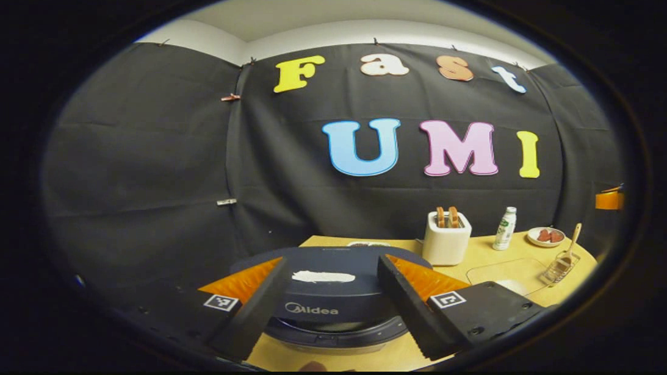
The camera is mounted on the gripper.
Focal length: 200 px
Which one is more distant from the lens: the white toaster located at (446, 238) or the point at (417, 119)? The point at (417, 119)
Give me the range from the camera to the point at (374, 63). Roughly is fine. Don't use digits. Seventy-six centimetres
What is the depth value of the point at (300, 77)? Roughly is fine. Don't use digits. Eighty-six centimetres
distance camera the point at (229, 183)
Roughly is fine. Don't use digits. Ninety-six centimetres
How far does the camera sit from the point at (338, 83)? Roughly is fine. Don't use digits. Eighty-two centimetres
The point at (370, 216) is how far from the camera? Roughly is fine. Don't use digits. Eighty-five centimetres
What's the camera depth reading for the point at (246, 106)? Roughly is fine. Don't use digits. Ninety-four centimetres
